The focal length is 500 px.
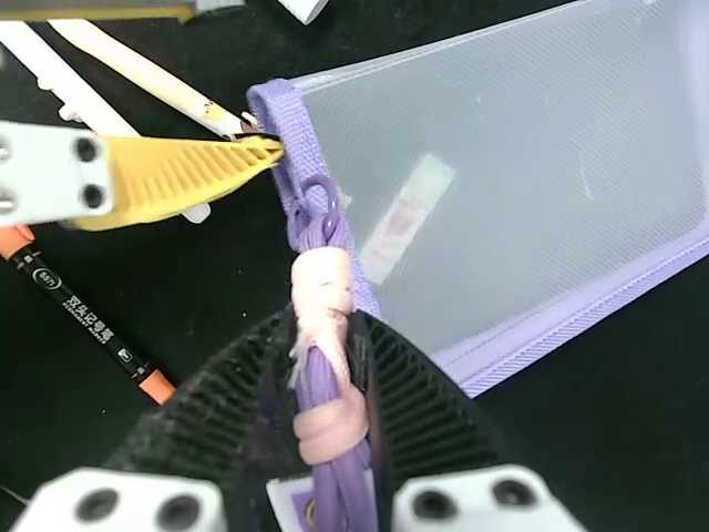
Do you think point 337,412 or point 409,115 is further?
point 409,115

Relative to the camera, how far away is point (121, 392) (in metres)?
0.233

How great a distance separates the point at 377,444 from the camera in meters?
0.095

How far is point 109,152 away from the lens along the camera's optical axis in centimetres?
12.8

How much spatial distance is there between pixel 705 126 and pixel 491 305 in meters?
0.132

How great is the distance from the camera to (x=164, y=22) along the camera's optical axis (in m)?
0.214

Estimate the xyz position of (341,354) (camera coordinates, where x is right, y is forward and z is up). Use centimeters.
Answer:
(-0.1, 12.1, -2.2)

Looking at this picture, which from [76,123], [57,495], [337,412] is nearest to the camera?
[57,495]

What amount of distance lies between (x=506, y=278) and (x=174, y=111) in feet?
0.559

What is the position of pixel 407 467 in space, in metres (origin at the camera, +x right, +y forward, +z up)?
(0.010, 0.086, -0.035)

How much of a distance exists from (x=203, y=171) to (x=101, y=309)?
0.386ft

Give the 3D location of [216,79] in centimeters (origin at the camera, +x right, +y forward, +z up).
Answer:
(-5.7, 21.9, 7.9)

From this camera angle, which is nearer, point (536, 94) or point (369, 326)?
point (369, 326)

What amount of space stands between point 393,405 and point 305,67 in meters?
0.169

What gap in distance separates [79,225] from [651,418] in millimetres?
273

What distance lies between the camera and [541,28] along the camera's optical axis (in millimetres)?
227

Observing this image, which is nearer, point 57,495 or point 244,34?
point 57,495

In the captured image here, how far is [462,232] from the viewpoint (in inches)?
9.33

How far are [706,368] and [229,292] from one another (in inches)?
9.49

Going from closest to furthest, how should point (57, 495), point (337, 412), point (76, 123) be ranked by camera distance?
1. point (57, 495)
2. point (337, 412)
3. point (76, 123)

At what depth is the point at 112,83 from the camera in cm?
21.5

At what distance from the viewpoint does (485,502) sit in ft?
0.243

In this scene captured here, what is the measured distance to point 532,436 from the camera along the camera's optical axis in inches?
9.97
